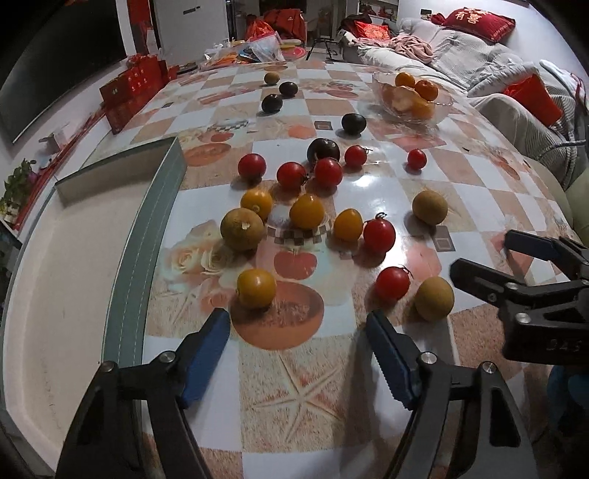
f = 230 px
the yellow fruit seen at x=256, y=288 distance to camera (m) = 0.11
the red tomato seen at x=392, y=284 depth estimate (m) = 0.11
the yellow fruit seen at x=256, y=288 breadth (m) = 0.02
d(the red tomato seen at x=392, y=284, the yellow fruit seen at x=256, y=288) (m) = 0.07
